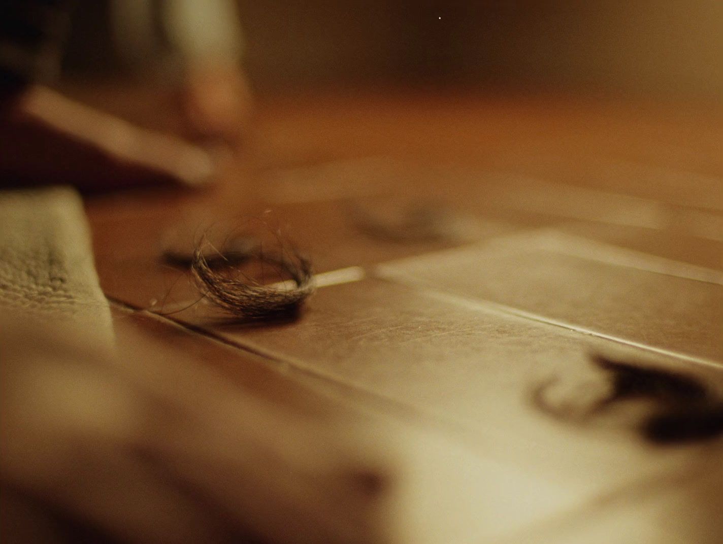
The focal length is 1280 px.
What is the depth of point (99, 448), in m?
0.336
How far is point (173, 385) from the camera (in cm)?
37.7
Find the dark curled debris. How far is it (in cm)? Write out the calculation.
Pixel: (254, 292)
Opposite edges: (197, 284), (312, 291)
Size in pixels = √((312 − 197)² + (291 − 284)²) = 115 px
True size ≈ 4.0 cm
Depth = focal length × true size ÷ size in pixels = 1280 × 4.0 ÷ 115 = 44.5 cm
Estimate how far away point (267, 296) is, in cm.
43.9
